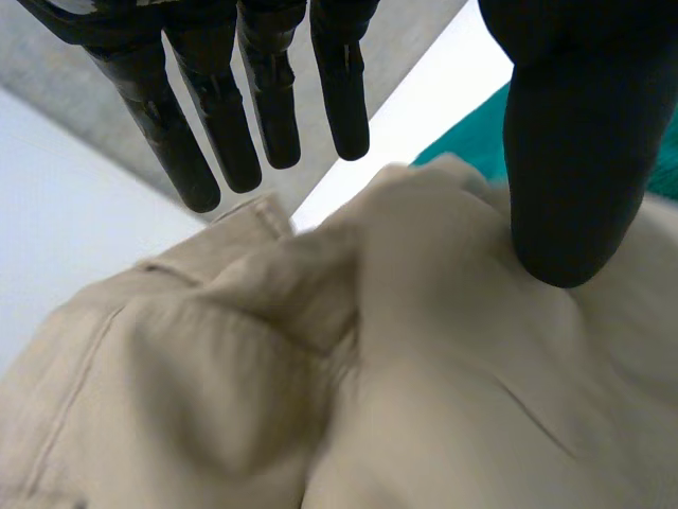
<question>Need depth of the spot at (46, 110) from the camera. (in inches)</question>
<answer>22.8</answer>
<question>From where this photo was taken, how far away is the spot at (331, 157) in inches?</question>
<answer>26.8</answer>
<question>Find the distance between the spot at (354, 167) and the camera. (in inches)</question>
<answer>23.1</answer>
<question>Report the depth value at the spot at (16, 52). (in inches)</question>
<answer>21.5</answer>
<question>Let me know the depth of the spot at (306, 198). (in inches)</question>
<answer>27.4</answer>
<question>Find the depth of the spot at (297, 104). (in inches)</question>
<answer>25.1</answer>
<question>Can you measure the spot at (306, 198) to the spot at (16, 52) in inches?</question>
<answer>17.2</answer>
